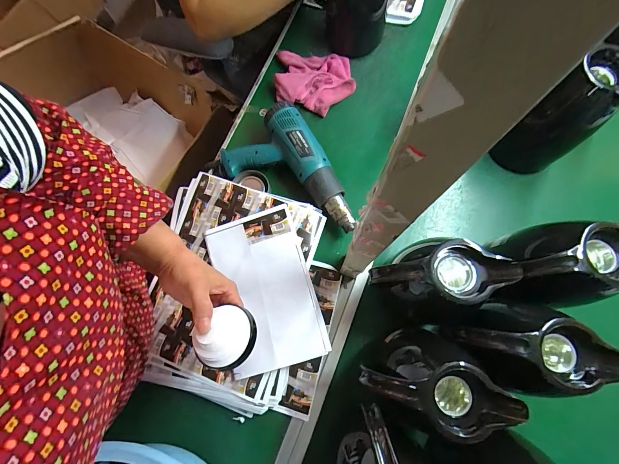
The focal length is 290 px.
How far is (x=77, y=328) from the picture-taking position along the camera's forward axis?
235mm

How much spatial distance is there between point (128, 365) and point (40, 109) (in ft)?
1.114

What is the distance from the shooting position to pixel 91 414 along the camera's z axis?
0.247 metres

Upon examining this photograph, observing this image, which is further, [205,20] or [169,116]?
[169,116]

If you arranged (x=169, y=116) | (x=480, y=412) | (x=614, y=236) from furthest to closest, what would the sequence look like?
(x=169, y=116)
(x=614, y=236)
(x=480, y=412)

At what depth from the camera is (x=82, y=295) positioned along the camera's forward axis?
0.245 m

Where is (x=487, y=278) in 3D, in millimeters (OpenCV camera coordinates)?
(215, 56, 355)

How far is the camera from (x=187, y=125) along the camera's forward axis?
121.8cm

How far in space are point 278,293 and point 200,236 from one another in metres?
0.182

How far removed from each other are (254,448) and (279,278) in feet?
0.911

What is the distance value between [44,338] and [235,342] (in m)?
0.175

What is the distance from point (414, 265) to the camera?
353 mm

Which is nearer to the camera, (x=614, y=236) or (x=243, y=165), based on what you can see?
(x=614, y=236)

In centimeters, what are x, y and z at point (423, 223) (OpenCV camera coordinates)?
(22.4, -1.6, 57.4)

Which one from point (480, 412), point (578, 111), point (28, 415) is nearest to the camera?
point (28, 415)

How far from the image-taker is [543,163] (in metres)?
0.545

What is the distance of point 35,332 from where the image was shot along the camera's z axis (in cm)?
20.3

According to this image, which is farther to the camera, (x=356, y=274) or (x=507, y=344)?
(x=356, y=274)

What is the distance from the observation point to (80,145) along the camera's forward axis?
335 mm

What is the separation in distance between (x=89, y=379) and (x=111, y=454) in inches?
7.72

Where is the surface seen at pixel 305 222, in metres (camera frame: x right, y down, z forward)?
(-0.006, -0.017, 0.518)

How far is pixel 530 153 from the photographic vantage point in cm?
53.5

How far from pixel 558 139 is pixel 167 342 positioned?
749 millimetres
